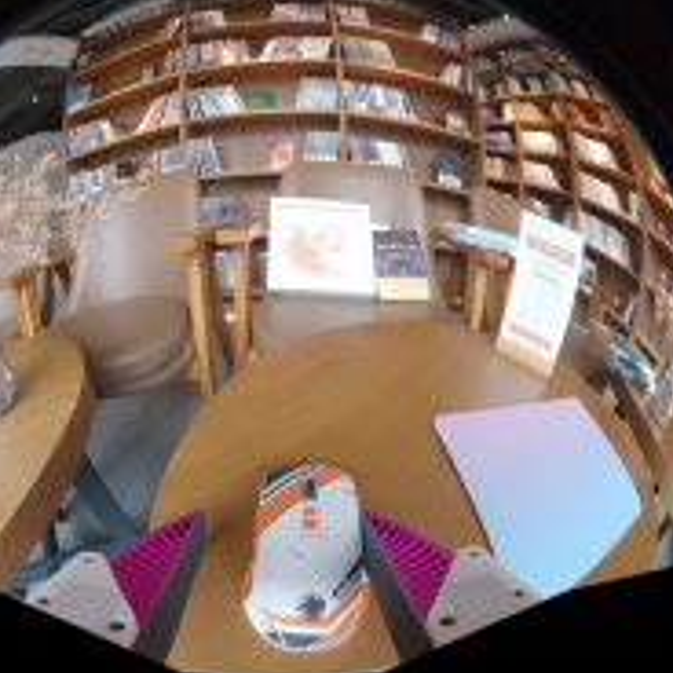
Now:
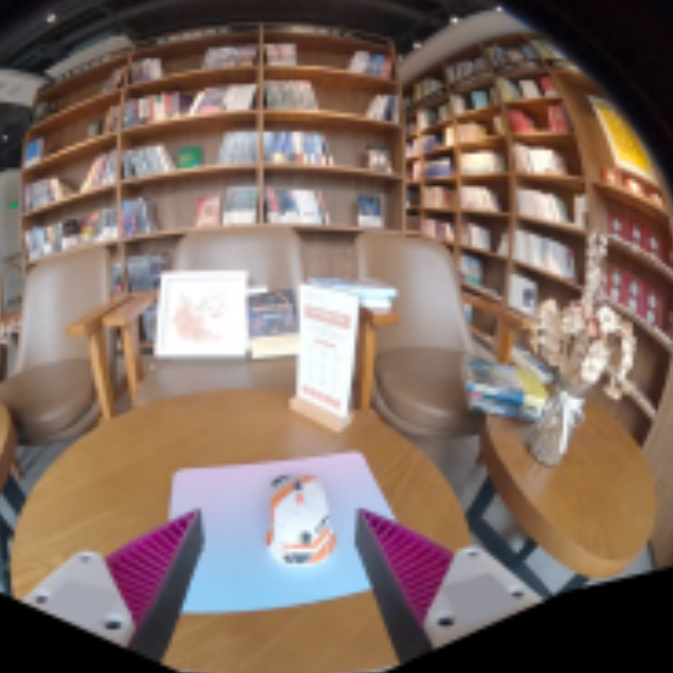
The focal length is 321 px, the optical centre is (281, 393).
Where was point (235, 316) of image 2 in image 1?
[359, 251]
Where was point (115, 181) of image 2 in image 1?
[178, 119]
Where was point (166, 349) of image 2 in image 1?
[279, 282]
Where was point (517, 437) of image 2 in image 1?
[641, 399]
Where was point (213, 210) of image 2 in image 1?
[287, 155]
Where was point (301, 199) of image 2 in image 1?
[385, 151]
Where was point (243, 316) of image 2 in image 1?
[368, 252]
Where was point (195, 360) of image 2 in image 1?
[315, 296]
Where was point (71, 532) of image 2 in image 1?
hidden
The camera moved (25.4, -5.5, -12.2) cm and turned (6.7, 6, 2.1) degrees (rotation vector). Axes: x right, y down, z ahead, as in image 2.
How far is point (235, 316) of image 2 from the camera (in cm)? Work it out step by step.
Same point in image 1: (359, 251)
Lens distortion: too large to triangulate
Depth ≈ 97.1 cm
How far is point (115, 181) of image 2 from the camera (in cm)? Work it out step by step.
Same point in image 1: (178, 119)
Lens distortion: too large to triangulate
Depth ≈ 137.0 cm
